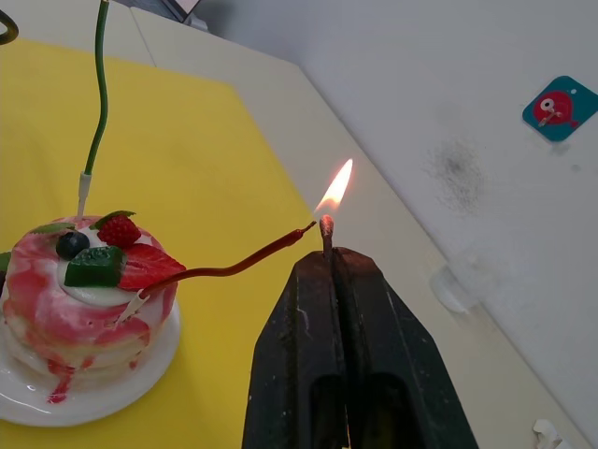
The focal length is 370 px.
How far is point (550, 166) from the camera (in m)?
0.514
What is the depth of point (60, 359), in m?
0.173
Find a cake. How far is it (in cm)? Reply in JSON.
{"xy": [76, 271], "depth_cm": 16.6}
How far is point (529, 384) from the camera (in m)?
0.503
